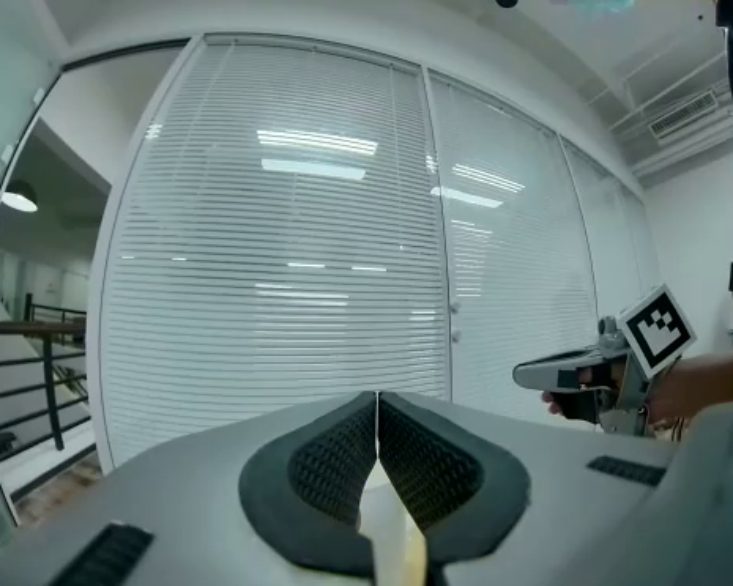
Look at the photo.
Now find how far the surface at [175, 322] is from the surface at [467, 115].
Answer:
60.0 inches
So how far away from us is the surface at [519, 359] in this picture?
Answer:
34.9 inches
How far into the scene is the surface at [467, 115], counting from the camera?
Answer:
38.9 inches
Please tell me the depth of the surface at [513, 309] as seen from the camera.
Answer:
35.6 inches
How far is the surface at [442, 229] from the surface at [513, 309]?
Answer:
18.1 inches
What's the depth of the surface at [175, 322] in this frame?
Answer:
22.6 inches
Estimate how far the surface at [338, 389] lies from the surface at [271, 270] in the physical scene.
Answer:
16.0 inches
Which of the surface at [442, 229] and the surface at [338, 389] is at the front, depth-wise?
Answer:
The surface at [338, 389]
